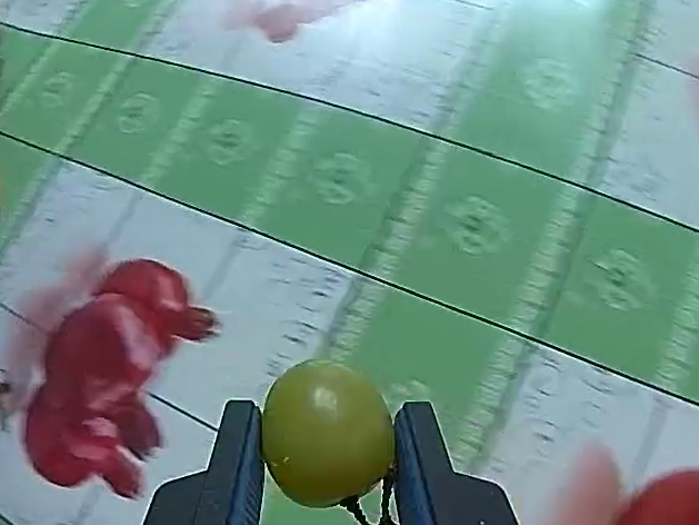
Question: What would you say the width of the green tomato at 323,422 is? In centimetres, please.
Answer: Approx. 2.2 centimetres

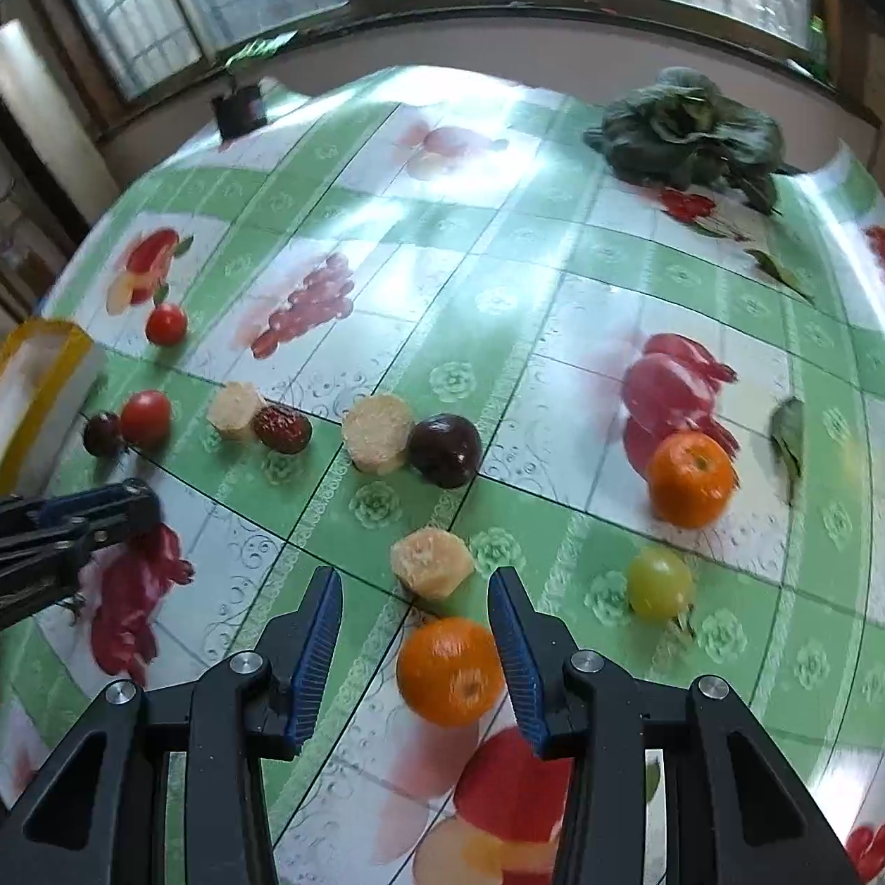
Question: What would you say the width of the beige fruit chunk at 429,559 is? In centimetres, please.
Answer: Approx. 2.5 centimetres

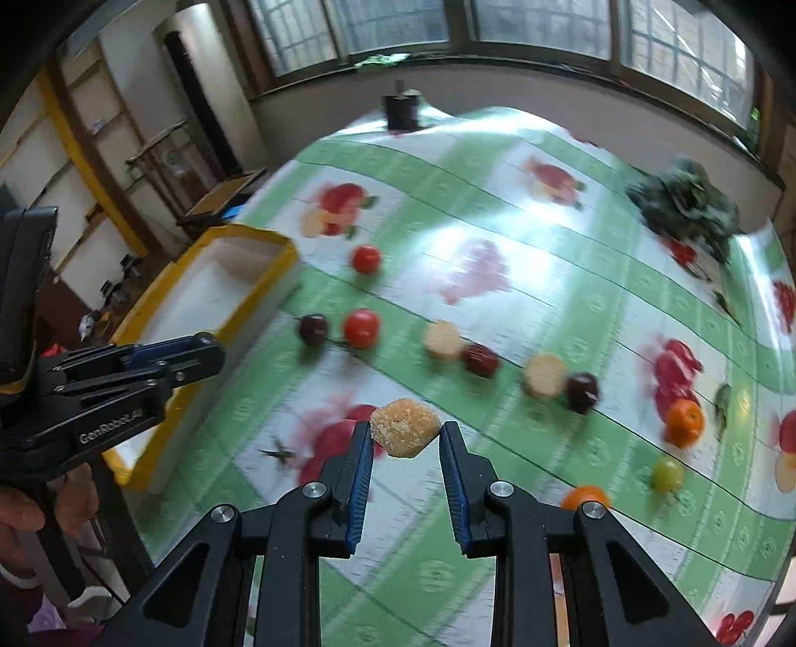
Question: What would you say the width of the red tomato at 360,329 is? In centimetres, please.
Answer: Approx. 2.8 centimetres

